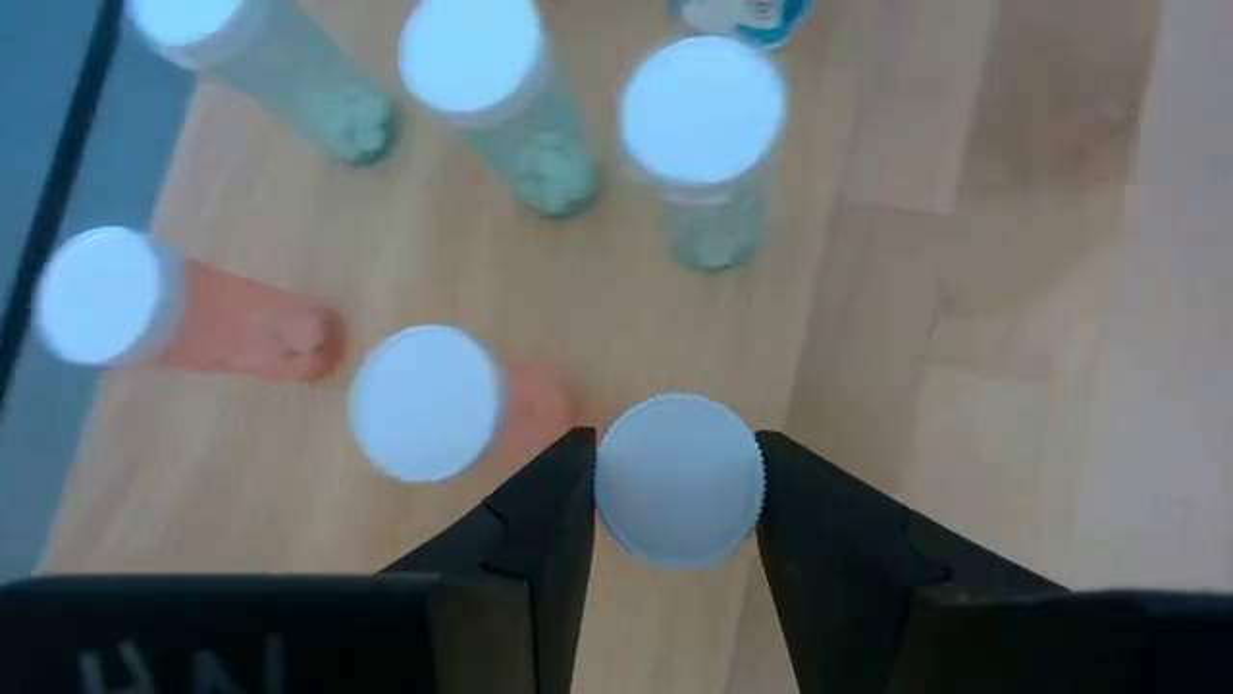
[request] Please estimate how far the bottle at pixel (x=251, y=41) lies from the smooth white cap at pixel (x=108, y=299). (in inches) Just the number.
[reply] 2.3
[request] What's the grasp width for the smooth white cap at pixel (x=108, y=299) (inches)? Just the number.
[reply] 1.0
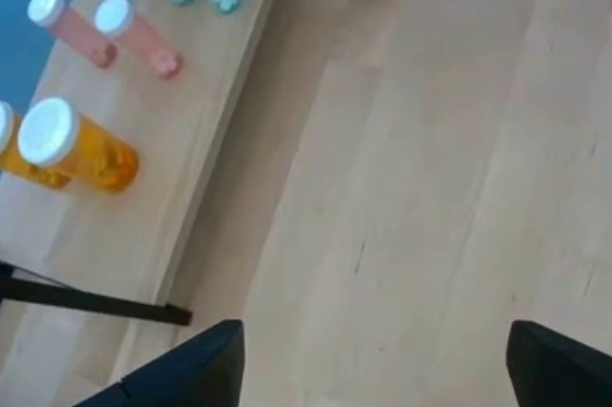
[request] What's the grasp width for the white cap at pixel (x=50, y=124) (inches)? Just the number.
[reply] 1.7
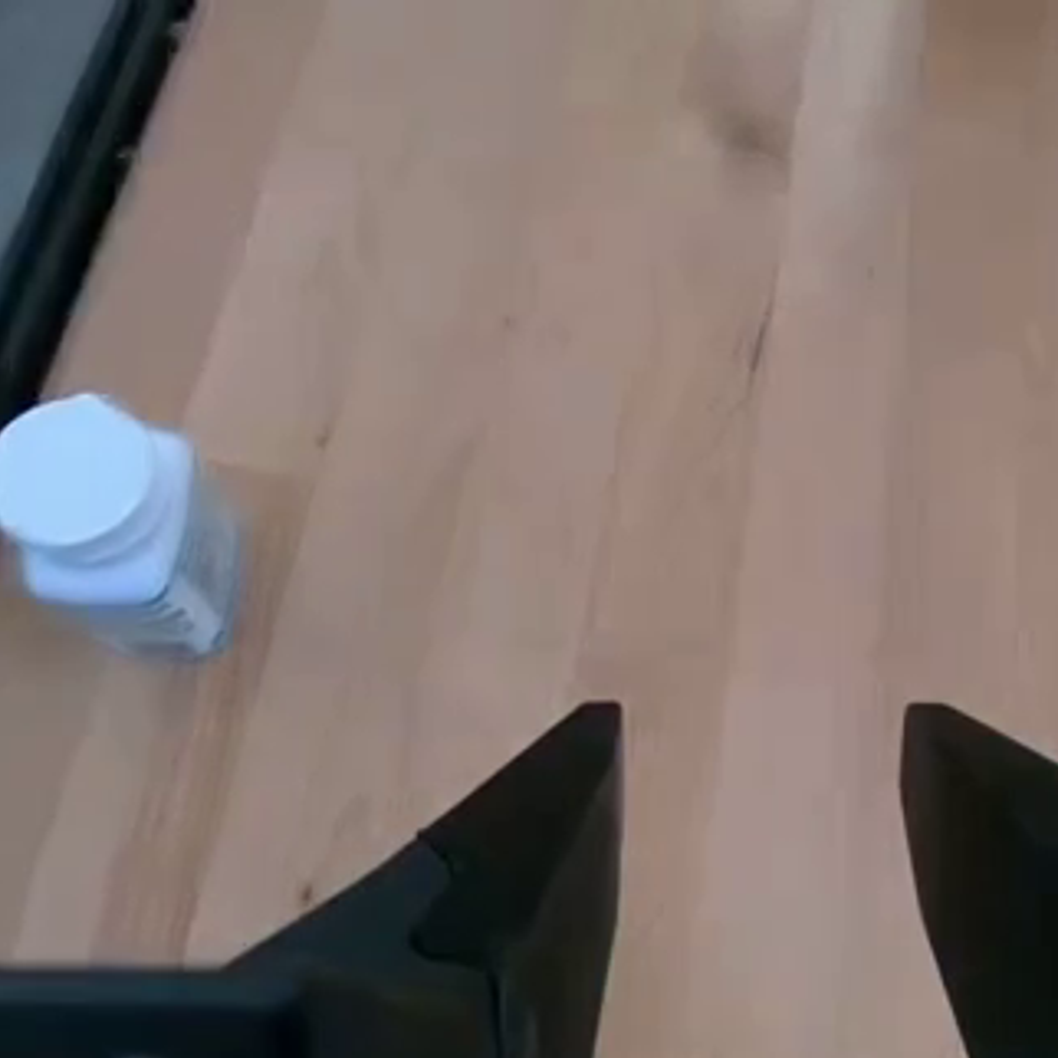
[request] What's the grasp width for the white bottle (inches)? Just the number.
[reply] 2.0
